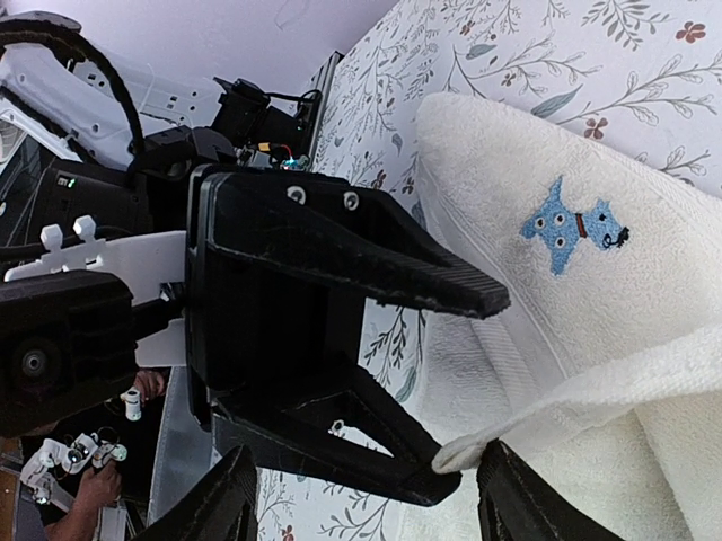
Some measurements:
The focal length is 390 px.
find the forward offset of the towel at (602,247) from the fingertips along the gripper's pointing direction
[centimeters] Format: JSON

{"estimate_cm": 5.0}

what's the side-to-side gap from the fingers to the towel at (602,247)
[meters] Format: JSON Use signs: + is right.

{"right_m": 0.086}

